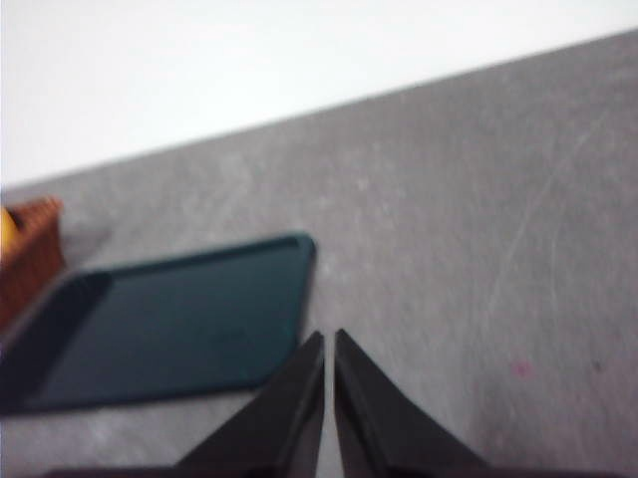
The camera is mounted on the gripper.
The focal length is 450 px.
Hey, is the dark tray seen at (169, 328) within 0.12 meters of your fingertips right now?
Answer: no
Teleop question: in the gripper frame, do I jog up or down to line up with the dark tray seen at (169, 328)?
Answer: down
